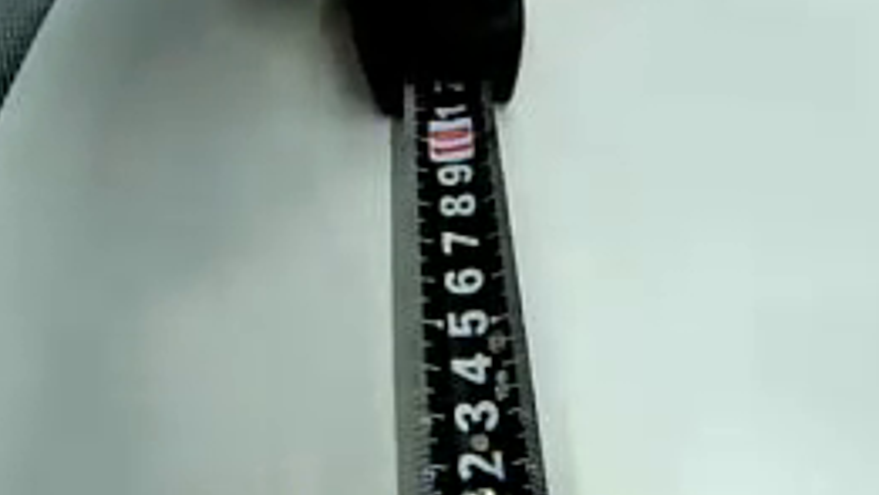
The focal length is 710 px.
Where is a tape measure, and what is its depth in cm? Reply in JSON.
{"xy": [476, 489], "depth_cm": 11.9}
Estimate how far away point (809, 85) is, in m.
0.197
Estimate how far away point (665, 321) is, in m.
0.153
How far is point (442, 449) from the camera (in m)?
0.125
